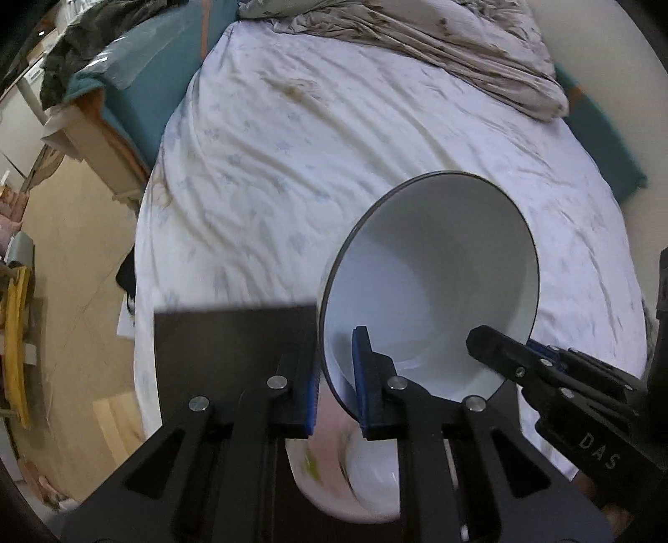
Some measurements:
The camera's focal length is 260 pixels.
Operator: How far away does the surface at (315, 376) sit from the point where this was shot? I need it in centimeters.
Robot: around 8.0 centimeters
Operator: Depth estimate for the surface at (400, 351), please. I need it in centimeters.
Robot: around 13.1 centimeters
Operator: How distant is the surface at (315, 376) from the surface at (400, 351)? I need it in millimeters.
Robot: around 67 millimeters
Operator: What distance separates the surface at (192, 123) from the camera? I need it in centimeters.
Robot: around 34.0 centimeters
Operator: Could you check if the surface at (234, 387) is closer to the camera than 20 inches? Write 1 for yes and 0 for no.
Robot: 1
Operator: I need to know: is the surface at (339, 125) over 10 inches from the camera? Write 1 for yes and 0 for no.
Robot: 1
